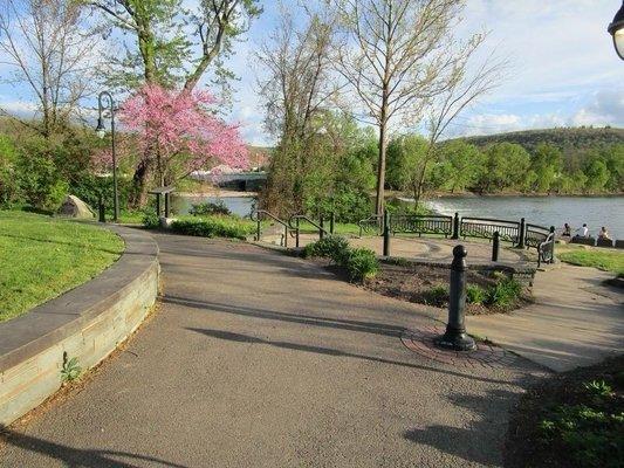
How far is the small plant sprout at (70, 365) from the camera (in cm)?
385.4
